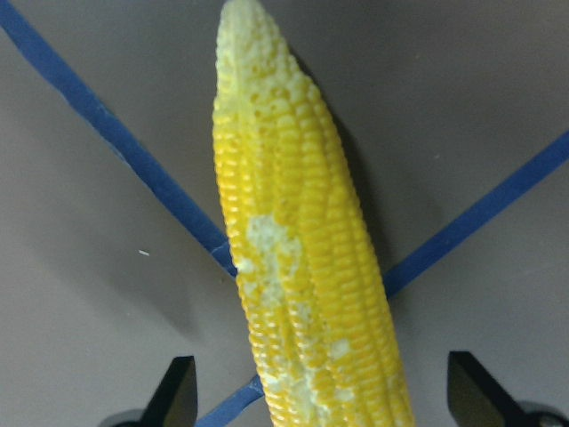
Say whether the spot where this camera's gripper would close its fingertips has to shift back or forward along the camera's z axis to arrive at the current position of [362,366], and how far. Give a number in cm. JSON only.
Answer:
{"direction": "back", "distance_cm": 3.1}

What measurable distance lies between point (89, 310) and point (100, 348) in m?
0.017

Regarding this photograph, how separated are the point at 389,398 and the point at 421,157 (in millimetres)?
90

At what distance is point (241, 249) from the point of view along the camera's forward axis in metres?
0.131

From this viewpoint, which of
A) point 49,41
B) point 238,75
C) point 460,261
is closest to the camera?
point 238,75

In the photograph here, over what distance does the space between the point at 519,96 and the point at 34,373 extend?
0.754 ft

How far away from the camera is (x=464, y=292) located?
0.576 feet

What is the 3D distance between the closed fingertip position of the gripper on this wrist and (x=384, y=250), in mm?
52

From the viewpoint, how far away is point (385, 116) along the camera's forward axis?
6.29 inches

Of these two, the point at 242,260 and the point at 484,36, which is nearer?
the point at 242,260

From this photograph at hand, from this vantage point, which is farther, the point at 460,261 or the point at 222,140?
the point at 460,261

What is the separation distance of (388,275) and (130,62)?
0.131m

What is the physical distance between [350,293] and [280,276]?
0.022 meters

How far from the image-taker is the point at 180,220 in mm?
166

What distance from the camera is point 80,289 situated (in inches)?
6.69

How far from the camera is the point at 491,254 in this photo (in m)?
0.172

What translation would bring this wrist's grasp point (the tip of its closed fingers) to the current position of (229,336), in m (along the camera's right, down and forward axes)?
(-0.037, -0.005, 0.016)

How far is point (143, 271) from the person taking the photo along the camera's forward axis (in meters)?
0.169

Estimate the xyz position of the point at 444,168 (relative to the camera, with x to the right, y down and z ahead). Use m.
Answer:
(0.063, -0.019, 0.164)

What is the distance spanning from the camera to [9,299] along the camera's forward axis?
0.170 m

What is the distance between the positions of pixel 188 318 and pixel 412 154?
114 millimetres

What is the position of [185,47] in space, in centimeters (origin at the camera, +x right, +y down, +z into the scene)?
(-3.8, -6.2, 15.3)

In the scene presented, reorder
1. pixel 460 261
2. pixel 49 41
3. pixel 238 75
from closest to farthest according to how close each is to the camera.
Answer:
pixel 238 75 < pixel 49 41 < pixel 460 261

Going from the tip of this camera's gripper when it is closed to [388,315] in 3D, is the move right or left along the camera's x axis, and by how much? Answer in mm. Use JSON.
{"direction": "right", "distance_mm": 22}

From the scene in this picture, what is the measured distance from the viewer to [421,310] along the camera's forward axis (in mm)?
177

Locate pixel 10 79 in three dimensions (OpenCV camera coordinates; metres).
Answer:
(-0.103, -0.050, 0.153)

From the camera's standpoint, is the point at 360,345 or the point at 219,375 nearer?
the point at 360,345
